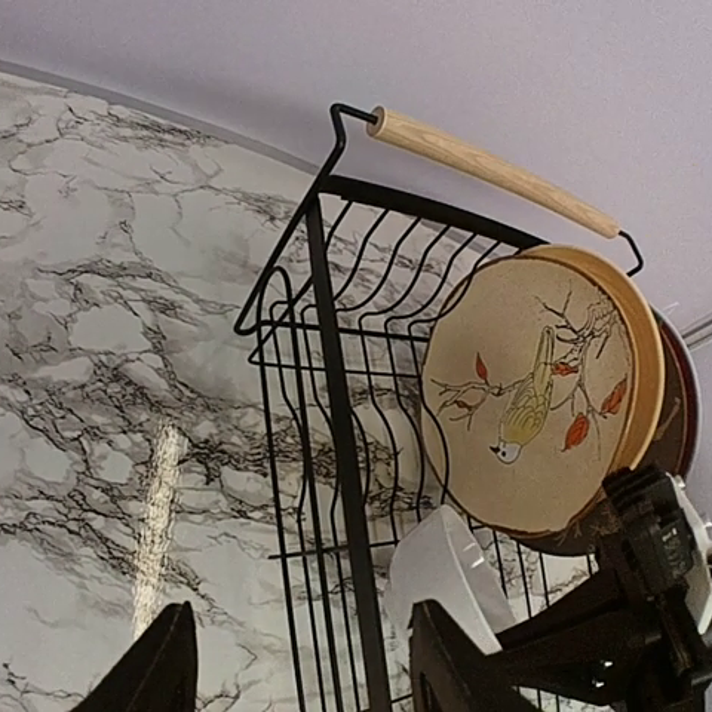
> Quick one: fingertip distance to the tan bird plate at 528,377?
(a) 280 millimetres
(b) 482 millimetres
a
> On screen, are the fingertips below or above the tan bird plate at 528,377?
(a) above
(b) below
b
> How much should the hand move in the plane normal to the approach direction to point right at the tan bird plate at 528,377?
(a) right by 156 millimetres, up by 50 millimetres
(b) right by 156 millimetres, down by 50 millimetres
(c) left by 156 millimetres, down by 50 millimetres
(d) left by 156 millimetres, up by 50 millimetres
b
